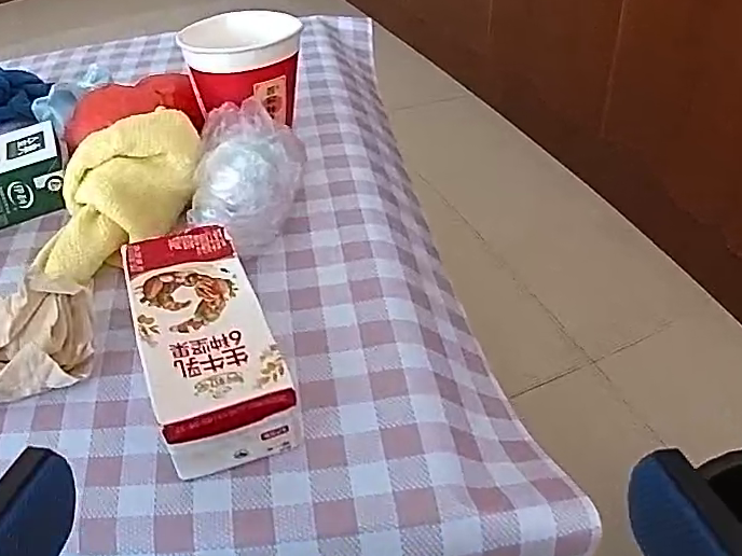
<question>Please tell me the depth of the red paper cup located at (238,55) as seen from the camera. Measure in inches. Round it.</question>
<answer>14 inches</answer>
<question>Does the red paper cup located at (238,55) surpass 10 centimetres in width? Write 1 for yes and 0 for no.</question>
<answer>0</answer>
